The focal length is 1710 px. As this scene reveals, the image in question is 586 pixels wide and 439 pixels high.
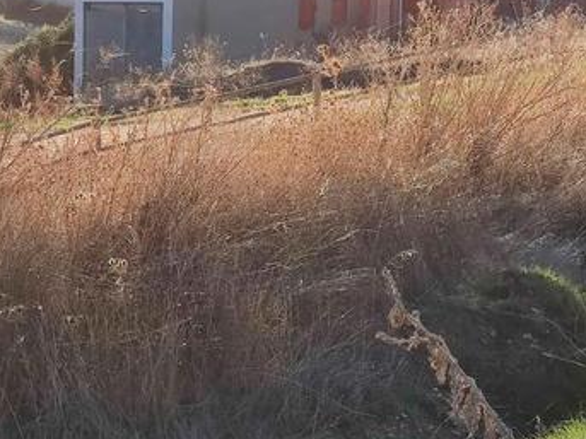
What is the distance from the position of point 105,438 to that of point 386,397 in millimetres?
1226

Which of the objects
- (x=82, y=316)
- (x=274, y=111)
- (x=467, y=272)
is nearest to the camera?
(x=82, y=316)

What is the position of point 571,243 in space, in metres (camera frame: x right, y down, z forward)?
(1.32, 0.11, 8.25)

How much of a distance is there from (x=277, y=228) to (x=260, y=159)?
48 cm

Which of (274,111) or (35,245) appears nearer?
(35,245)

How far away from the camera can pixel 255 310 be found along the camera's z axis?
657 cm

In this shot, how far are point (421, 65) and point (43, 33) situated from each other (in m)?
24.4

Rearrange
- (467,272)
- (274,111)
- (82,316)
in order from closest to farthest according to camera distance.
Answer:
(82,316), (467,272), (274,111)

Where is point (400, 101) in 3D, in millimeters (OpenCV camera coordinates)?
(542, -595, 8644)

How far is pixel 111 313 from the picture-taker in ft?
20.7

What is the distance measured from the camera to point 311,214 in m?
7.22

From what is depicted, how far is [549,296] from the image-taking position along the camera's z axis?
7498mm

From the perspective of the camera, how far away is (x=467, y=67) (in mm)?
9199

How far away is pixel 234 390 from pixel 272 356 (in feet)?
0.68

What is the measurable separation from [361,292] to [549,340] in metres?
0.86

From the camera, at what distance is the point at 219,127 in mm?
7878

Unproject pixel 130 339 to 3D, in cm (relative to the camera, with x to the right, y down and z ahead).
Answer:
(-59, 44, 626)

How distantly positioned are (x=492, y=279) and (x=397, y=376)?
3.18ft

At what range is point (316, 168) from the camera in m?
7.55

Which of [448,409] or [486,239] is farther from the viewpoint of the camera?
[486,239]

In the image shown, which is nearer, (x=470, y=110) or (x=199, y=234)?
(x=199, y=234)

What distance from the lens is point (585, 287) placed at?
26.0 ft

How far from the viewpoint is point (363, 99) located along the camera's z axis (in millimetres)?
8913
